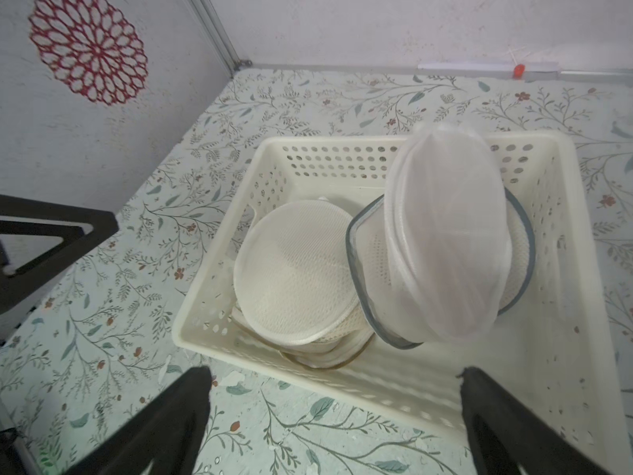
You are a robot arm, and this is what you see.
* **sensor-to-surface at (x=491, y=288) distance (centimetres):** 21.2
* **the basket at (x=211, y=325) or the surface at (x=474, y=458) nearer camera:** surface at (x=474, y=458)
* **depth of the surface at (x=174, y=96) (centimetres):** 64.5
* **deeper of the surface at (x=67, y=78) and the surface at (x=340, y=151):** surface at (x=67, y=78)
* **the surface at (x=350, y=246) distance to camera (centimetres):** 26.2
* **depth of the surface at (x=168, y=150) (centimetres):** 66.9
* **3D dist the surface at (x=474, y=458) to the basket at (x=211, y=325) (centimetres):** 27.4
